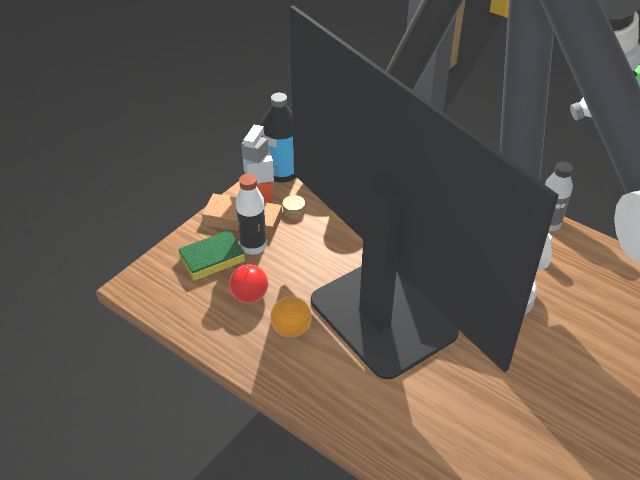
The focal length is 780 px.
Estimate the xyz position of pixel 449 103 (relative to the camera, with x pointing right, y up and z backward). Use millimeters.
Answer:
(504, 531, -3027)

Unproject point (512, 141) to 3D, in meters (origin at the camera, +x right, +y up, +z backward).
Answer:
(0.283, 0.145, -1.143)

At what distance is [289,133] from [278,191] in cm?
12.5

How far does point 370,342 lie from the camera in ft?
4.149

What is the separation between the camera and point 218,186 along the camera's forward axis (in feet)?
8.760

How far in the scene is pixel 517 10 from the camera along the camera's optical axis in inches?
41.34

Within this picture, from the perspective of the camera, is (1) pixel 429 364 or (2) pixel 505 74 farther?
(1) pixel 429 364

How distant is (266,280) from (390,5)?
258.0 cm

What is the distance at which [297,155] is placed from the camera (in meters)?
1.326

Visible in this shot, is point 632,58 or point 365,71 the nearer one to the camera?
point 365,71

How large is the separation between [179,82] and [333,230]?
1868 millimetres

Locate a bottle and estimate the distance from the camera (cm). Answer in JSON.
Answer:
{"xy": [250, 216], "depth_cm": 135.5}

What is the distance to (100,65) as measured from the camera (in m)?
3.218

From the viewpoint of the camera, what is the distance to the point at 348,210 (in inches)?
49.33

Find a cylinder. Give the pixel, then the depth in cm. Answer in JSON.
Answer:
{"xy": [293, 207], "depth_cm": 147.9}

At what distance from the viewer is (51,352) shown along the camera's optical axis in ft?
7.095

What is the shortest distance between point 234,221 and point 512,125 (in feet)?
1.831

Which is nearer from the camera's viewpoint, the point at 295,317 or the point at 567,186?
the point at 295,317

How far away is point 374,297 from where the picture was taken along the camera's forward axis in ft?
4.079
